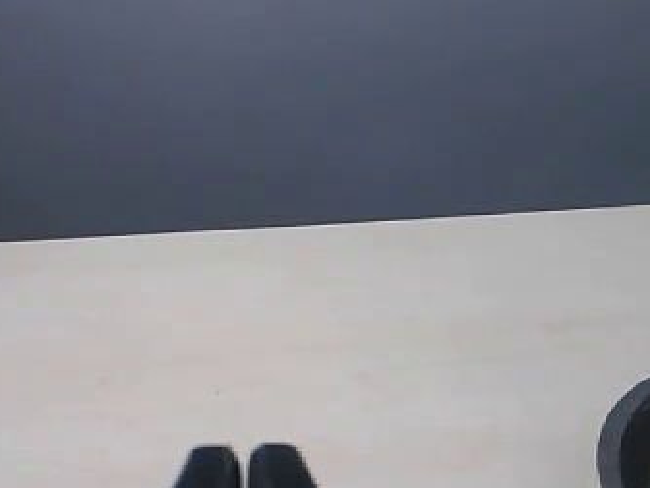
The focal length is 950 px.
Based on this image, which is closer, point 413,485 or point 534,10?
point 413,485

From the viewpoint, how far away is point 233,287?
628 millimetres

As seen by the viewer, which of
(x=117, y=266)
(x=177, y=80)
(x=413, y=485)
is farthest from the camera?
(x=177, y=80)

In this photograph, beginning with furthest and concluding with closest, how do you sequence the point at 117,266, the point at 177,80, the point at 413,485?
the point at 177,80
the point at 117,266
the point at 413,485

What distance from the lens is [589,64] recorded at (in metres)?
1.01

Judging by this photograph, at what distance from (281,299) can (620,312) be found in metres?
0.21

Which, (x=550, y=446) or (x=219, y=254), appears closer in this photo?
(x=550, y=446)

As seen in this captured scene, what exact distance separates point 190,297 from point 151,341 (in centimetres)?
6.2

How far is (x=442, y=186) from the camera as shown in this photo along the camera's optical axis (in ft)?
3.45

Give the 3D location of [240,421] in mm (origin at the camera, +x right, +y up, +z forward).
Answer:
(-43, -92, 489)

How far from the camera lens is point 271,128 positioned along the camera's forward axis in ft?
3.27

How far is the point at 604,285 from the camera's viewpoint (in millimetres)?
647

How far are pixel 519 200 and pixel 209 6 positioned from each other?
398mm

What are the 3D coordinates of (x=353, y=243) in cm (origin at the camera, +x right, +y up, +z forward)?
(2.0, 0.1, 69.7)

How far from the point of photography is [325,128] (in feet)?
3.30

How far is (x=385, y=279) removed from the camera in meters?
0.65

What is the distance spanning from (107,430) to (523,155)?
2.235ft

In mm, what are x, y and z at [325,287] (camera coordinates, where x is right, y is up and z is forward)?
(1, -29, 631)

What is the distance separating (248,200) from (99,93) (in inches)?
7.70

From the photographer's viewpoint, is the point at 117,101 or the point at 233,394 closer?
the point at 233,394

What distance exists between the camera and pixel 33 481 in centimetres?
43.8

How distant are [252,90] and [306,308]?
0.43m

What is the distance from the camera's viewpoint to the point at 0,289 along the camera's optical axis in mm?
616
